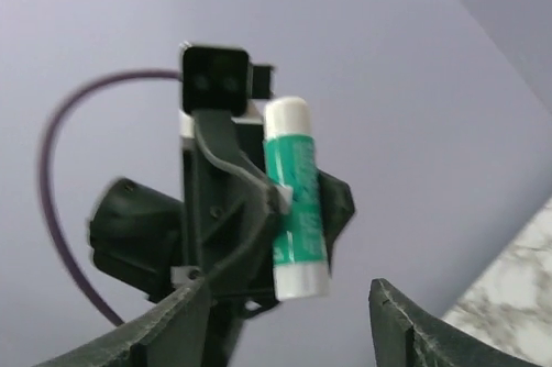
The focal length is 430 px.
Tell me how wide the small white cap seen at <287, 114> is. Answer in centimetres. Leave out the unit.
1.7
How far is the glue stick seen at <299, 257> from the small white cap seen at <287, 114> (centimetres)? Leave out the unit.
5.4
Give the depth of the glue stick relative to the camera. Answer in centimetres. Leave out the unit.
14.5
